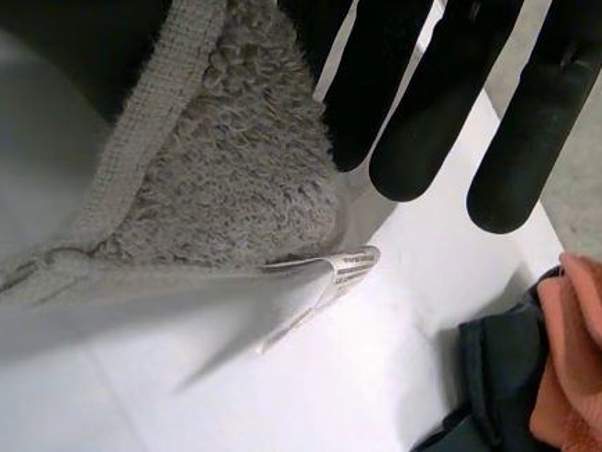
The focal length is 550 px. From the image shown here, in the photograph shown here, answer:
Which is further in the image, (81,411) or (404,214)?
(404,214)

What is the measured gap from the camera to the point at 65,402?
0.433ft

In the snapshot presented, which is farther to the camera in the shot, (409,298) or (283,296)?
(409,298)

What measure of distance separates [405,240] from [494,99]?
0.36m

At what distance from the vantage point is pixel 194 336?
167 mm

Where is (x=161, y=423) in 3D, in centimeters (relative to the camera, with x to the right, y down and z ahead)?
(-3.7, 5.3, 14.9)

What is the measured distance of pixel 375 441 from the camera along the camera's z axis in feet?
0.70

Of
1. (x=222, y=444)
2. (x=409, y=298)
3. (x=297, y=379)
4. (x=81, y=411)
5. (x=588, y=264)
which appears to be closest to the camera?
(x=81, y=411)

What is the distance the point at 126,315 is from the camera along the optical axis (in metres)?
0.15

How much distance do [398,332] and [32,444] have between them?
16.8cm

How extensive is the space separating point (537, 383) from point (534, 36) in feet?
1.43

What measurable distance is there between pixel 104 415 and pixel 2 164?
6.8cm

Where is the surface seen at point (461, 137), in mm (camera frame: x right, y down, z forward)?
(132, -73, 443)

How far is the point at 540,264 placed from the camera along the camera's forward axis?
1.594ft

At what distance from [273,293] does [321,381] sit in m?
0.04

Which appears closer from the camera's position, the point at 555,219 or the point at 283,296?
the point at 283,296

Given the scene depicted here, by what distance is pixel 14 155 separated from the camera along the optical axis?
0.14 meters

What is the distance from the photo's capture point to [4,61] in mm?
152

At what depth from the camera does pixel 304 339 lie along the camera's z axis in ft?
0.67

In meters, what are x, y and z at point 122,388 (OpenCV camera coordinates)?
(-0.046, 0.042, 0.144)

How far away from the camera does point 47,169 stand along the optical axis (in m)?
0.15

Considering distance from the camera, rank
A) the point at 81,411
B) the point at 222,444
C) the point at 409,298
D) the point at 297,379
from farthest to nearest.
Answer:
the point at 409,298 > the point at 297,379 > the point at 222,444 > the point at 81,411

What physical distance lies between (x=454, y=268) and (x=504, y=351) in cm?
9.5
